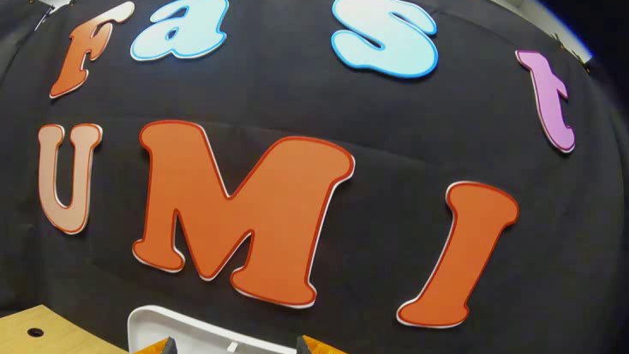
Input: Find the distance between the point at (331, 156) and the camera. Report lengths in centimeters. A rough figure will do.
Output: 39 cm
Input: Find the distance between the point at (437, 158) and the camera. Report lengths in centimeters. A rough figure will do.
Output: 40 cm
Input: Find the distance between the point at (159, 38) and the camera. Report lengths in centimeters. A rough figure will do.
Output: 40 cm
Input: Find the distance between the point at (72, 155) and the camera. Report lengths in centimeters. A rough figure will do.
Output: 41 cm
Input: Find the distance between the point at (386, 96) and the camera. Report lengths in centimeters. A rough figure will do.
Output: 39 cm
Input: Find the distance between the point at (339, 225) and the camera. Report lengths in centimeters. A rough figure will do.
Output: 40 cm
